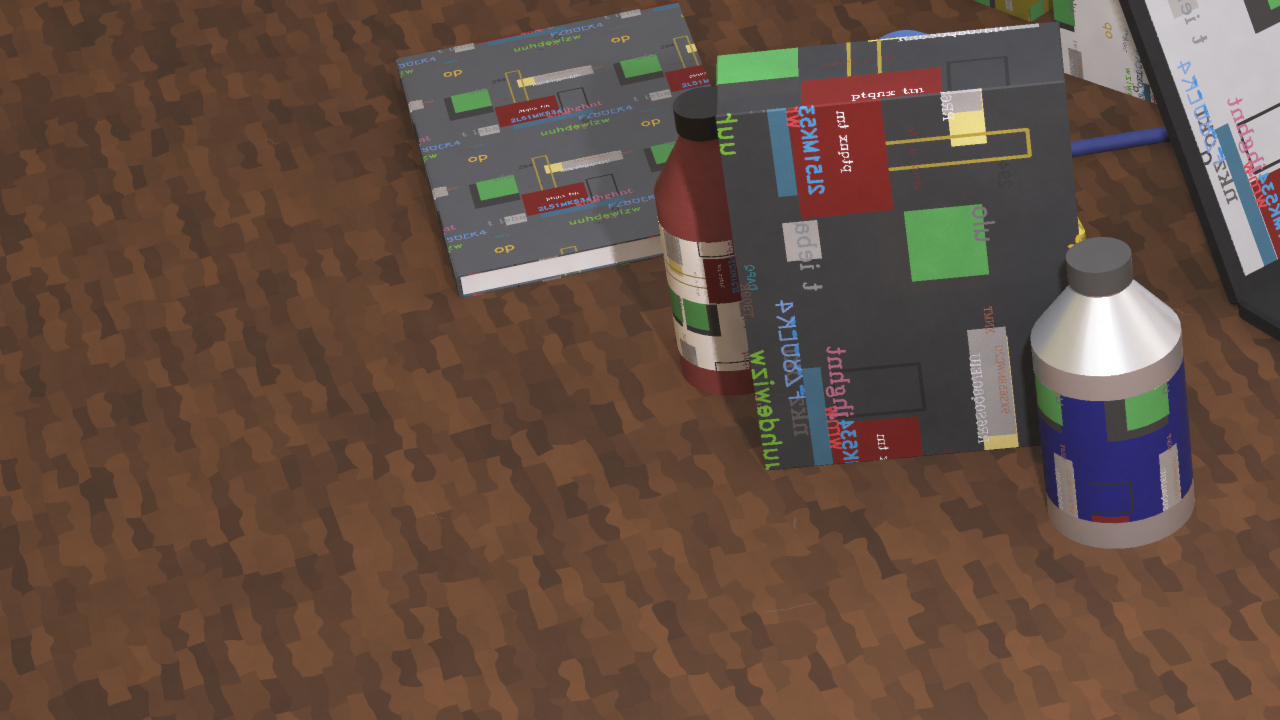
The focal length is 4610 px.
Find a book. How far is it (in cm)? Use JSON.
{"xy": [551, 144], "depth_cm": 251.2}
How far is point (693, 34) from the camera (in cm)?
261.9
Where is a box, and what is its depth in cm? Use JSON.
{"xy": [897, 237], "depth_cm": 217.8}
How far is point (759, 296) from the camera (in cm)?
219.8
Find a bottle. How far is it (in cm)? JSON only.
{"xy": [1112, 405], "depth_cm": 212.1}
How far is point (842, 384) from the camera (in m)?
2.226
